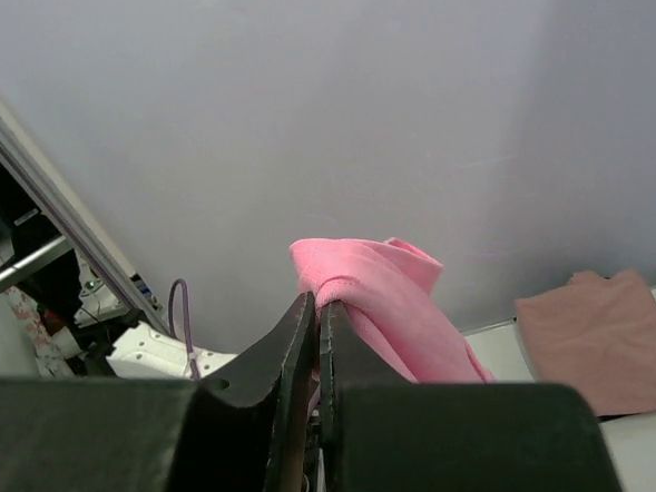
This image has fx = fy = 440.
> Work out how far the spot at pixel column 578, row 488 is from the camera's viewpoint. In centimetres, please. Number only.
2.9
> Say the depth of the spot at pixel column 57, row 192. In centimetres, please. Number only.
68.2
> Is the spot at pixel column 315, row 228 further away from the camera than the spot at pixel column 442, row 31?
yes
